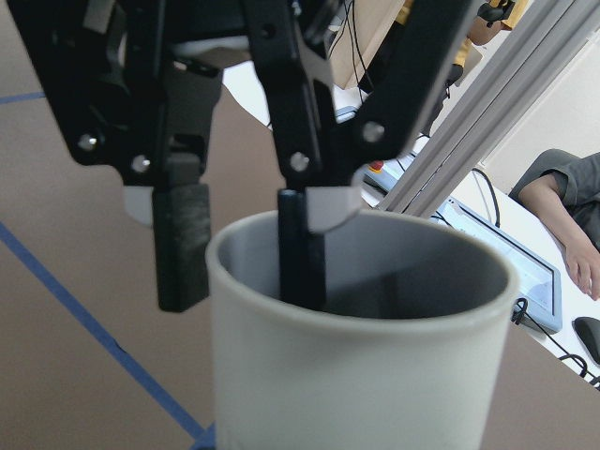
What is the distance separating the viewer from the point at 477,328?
9.6 centimetres

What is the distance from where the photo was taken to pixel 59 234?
0.379 meters

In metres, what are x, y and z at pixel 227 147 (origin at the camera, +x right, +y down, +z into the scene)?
(-0.099, -0.102, 0.584)

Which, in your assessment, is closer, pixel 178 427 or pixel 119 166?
pixel 119 166

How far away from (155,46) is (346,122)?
0.186 ft

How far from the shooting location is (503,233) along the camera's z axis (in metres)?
0.940

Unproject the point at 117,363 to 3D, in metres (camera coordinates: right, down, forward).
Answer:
(-0.137, 0.104, 0.323)

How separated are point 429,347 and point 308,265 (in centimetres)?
4.6

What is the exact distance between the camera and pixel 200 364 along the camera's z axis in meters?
0.351

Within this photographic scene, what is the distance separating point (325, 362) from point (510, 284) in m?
0.054

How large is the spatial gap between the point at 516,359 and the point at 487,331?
0.507 metres

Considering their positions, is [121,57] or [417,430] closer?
[417,430]

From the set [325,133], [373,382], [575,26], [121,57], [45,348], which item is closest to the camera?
[373,382]

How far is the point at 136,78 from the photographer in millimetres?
119

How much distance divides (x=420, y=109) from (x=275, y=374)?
0.231 feet

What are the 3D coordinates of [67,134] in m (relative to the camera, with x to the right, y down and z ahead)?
(-0.067, -0.026, 0.124)

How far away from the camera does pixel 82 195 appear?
421mm

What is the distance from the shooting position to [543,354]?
56.4 cm

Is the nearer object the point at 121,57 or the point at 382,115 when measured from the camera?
the point at 382,115

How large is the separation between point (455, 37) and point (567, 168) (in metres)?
1.337

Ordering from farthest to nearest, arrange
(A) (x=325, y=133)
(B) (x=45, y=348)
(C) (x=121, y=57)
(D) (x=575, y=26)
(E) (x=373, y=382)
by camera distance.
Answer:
(D) (x=575, y=26) → (B) (x=45, y=348) → (C) (x=121, y=57) → (A) (x=325, y=133) → (E) (x=373, y=382)

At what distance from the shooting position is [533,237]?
106.8cm

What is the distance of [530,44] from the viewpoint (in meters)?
0.436
